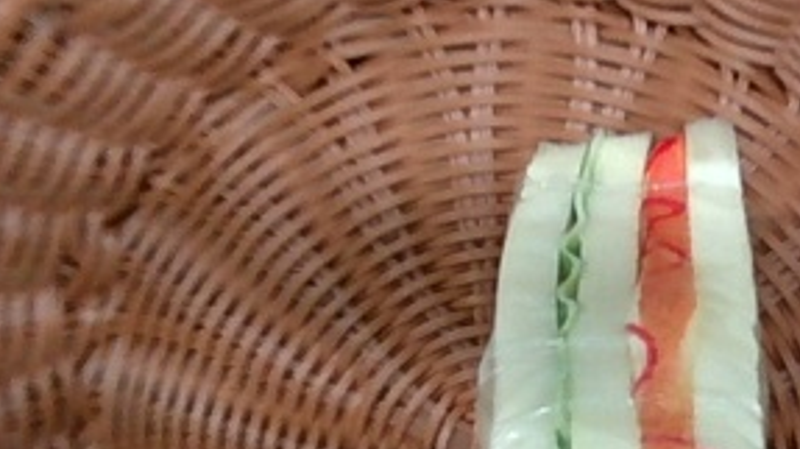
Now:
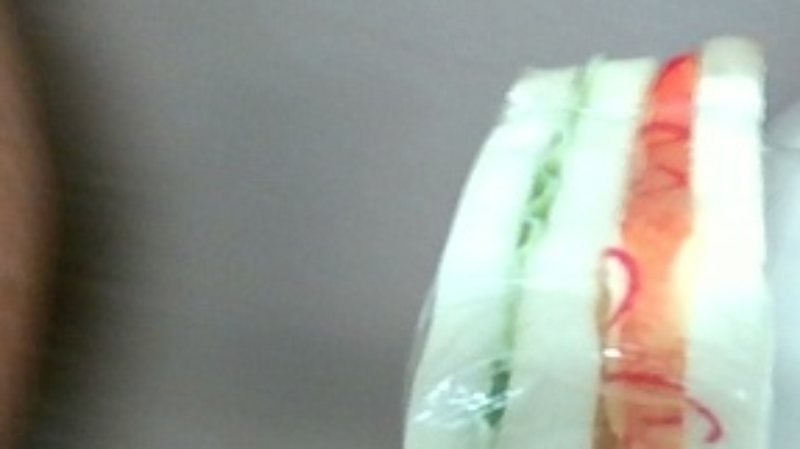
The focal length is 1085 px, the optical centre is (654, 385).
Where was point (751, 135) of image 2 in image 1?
moved
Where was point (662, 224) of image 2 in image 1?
moved
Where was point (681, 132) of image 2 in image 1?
moved
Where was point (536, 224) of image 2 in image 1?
moved
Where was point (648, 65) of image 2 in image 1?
moved
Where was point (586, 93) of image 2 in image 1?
moved
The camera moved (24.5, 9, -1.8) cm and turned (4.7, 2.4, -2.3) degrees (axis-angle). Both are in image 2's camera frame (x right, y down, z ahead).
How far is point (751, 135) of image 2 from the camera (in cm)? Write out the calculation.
Match in image 1: it moved, so can't triangulate
Depth ≈ 16.1 cm
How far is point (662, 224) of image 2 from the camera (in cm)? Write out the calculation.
Match in image 1: it moved, so can't triangulate
Depth ≈ 14.9 cm
